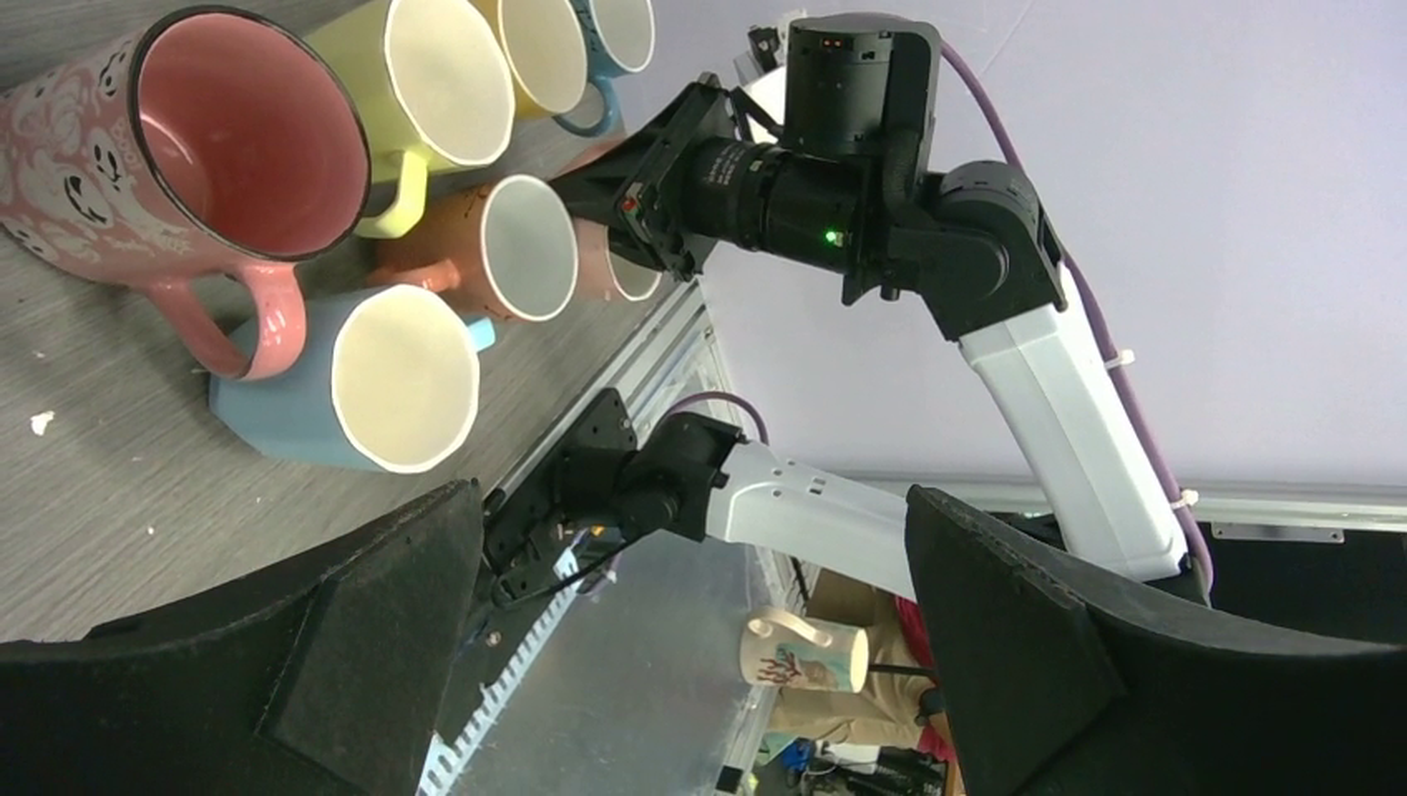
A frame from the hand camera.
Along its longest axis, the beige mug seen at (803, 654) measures 153 mm.
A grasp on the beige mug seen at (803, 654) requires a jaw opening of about 86 mm.
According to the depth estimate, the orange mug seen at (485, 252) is 371 mm from the camera.
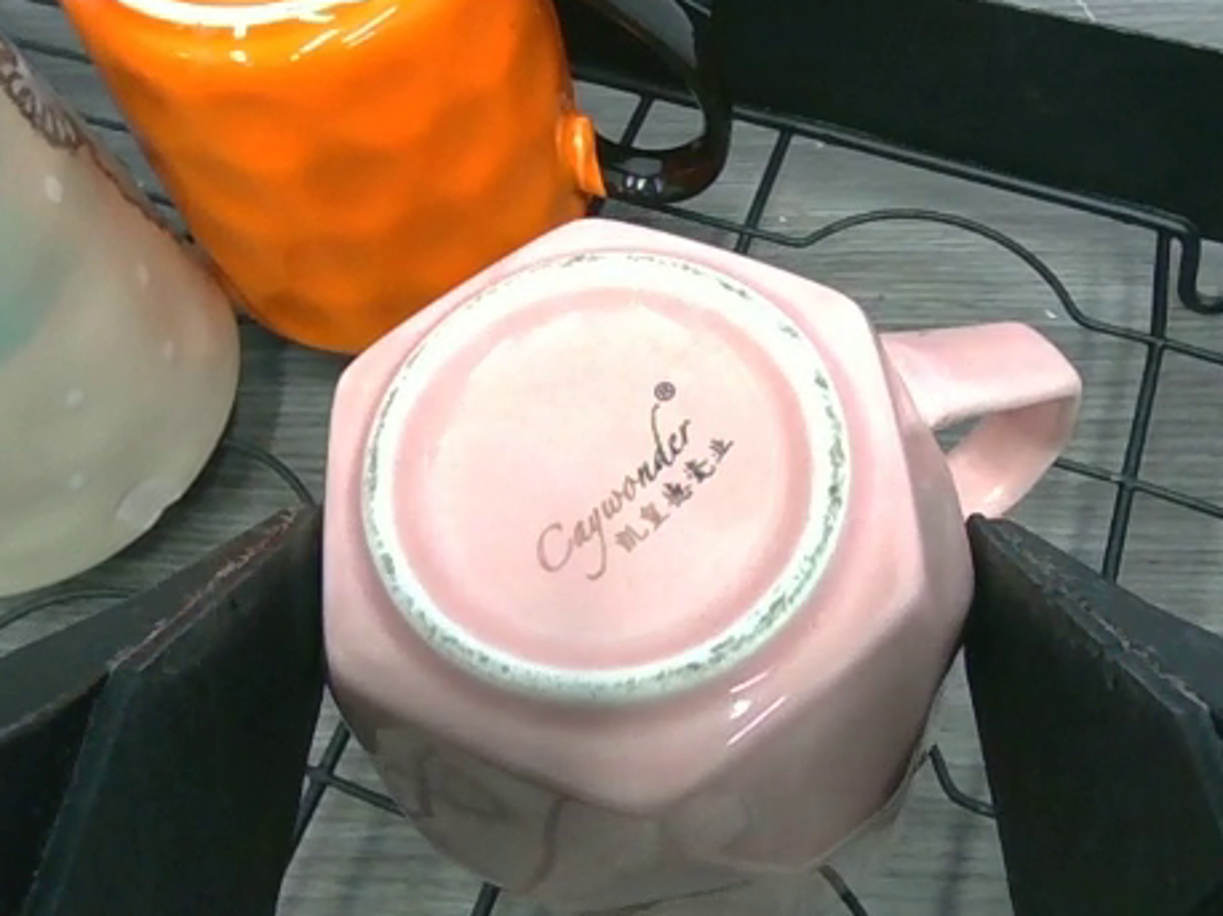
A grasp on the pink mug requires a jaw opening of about 68 mm.
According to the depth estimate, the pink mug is 111 mm from the camera.
